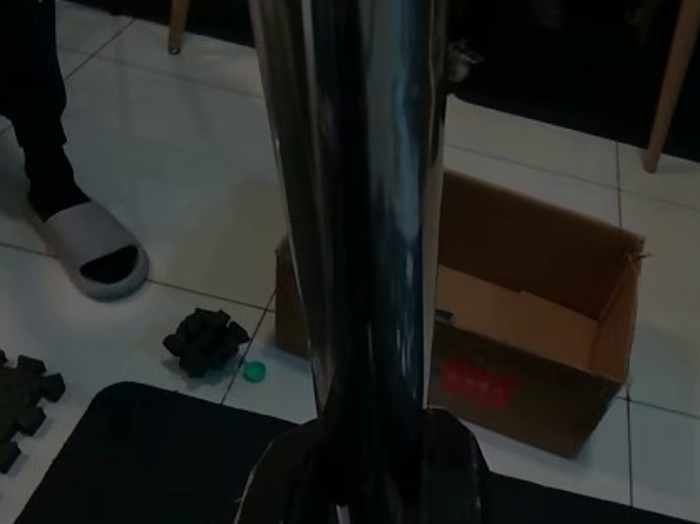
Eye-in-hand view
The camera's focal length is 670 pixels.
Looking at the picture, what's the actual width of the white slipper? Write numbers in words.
Ten centimetres.

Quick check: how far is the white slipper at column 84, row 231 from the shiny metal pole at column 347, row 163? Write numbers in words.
Ninety-four centimetres.

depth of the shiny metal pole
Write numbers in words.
Seven centimetres.

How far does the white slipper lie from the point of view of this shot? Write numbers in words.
Eighty-eight centimetres.

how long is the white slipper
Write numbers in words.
Fourteen centimetres.

